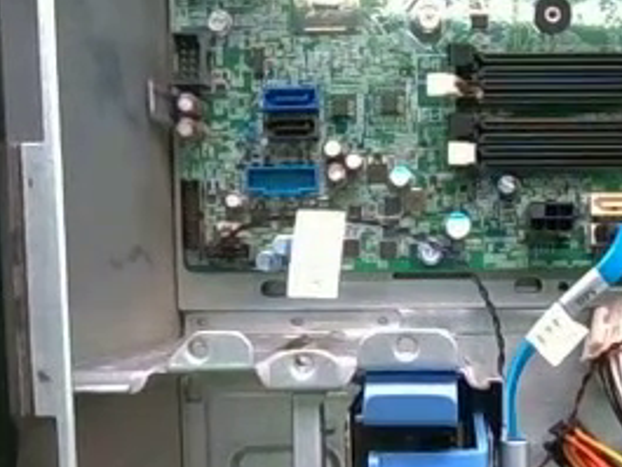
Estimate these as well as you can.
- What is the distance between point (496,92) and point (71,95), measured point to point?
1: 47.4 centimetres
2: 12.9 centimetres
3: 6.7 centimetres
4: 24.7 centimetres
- 2
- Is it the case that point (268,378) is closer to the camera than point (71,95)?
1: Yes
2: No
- 1
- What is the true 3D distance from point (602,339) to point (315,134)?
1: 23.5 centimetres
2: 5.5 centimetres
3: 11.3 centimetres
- 3
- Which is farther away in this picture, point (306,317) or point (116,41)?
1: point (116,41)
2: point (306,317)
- 2
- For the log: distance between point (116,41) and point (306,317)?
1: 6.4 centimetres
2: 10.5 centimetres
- 2
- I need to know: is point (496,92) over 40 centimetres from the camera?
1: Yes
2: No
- 2
